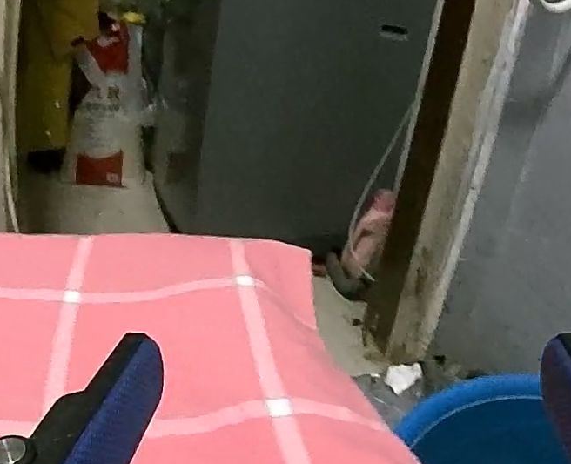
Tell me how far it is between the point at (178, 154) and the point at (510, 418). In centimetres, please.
103.6 centimetres.

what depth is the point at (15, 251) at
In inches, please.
12.9 inches.

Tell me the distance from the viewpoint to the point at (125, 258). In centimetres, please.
34.4 centimetres.

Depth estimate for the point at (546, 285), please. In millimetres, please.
820 millimetres.

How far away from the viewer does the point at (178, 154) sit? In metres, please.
1.271 metres.

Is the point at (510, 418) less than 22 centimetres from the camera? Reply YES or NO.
NO.

